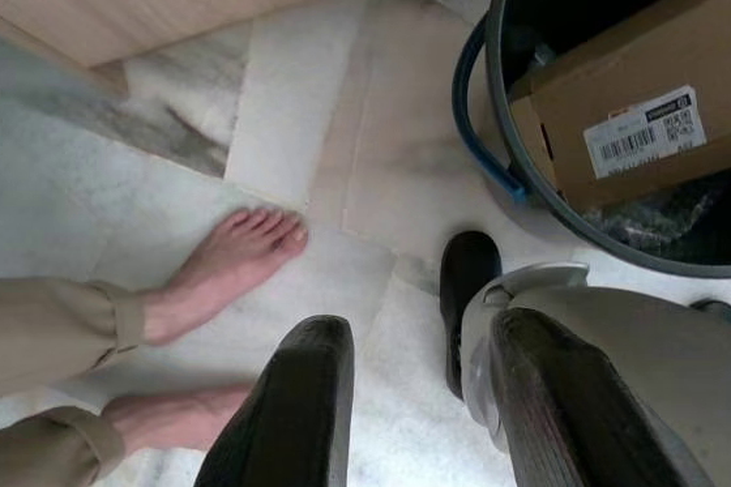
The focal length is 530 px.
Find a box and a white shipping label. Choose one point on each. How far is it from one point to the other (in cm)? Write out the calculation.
Box: at (679, 95), depth ≈ 43.0 cm
White shipping label: at (658, 128), depth ≈ 44.9 cm
Difference in the image plane ≈ 2.2 cm
Depth difference = 44.9 − 43.0 = 1.9 cm
Distance = √(difference in the image plane² + depth difference²) = √(2.2² + 1.9²) = 2.9 cm
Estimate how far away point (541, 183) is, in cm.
32.9
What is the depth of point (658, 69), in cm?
43.4
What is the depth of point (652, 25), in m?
0.427
